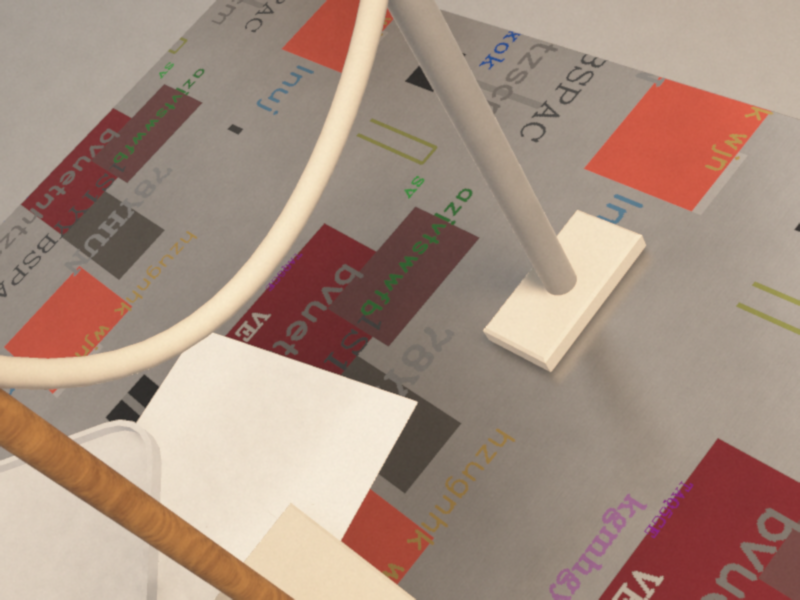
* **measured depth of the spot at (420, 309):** 29.0 in
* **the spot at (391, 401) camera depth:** 27.7 in
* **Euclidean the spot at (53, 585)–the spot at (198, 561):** 9.6 in
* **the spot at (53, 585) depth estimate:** 28.8 in
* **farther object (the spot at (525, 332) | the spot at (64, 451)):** the spot at (525, 332)
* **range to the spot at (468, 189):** 30.7 in
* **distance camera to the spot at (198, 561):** 21.1 in
